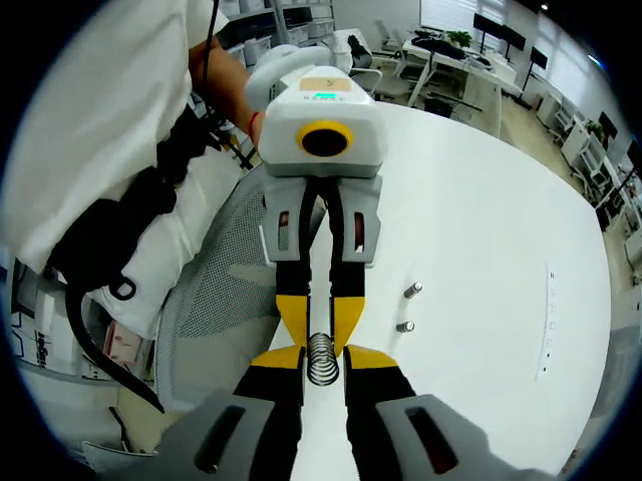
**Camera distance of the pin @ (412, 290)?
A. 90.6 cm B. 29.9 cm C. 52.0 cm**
B. 29.9 cm

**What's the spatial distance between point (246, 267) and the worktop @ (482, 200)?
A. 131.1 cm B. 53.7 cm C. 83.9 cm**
B. 53.7 cm

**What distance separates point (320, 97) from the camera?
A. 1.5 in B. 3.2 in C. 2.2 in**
B. 3.2 in

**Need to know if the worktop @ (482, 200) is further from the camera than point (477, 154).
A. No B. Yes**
A. No

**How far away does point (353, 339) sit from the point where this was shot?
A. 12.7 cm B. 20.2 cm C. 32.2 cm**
C. 32.2 cm

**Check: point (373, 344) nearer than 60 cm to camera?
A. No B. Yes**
B. Yes

